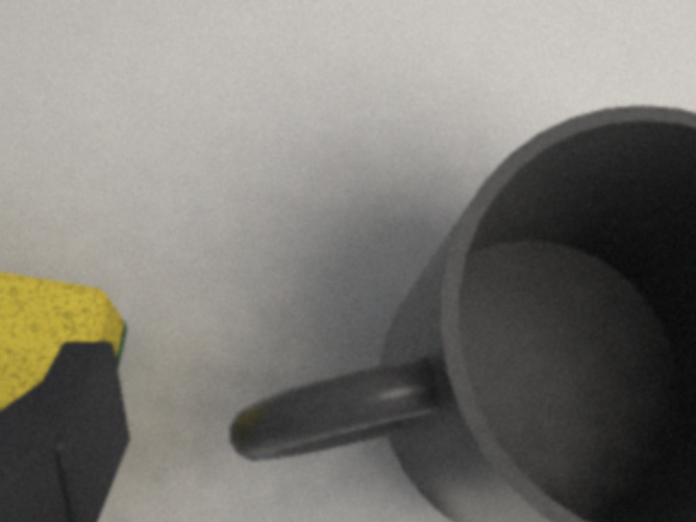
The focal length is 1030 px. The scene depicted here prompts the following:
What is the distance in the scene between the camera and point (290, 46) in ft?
0.909

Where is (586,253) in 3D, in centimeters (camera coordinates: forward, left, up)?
(26.6, -6.2, 0.2)

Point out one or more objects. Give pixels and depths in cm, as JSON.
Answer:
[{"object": "mug", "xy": [620, 349], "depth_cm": 26.1}]

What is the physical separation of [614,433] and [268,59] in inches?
5.19

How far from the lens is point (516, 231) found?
0.254 metres

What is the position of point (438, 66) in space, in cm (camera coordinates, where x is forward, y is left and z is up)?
(28.0, -2.5, 5.3)

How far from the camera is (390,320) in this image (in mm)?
262

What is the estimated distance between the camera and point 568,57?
0.284 meters

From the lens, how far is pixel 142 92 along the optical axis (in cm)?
27.1

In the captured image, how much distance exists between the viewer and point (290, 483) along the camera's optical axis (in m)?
0.250

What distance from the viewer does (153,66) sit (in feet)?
0.894

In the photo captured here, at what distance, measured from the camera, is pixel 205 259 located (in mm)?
262
